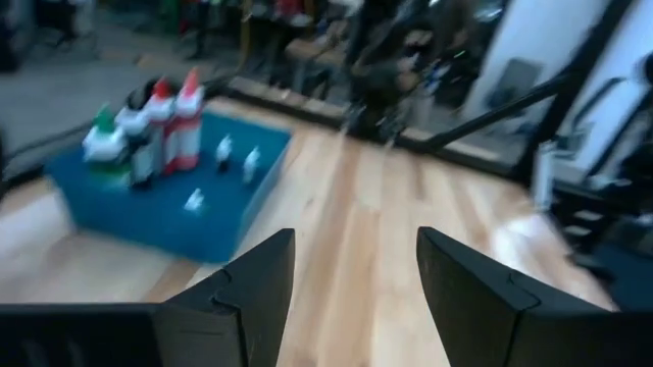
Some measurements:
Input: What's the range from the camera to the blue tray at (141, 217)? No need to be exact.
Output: 303 millimeters
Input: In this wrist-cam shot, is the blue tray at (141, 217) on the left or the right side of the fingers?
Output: left
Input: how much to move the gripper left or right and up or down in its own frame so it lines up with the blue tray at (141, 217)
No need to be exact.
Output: left 184 millimeters, down 75 millimeters
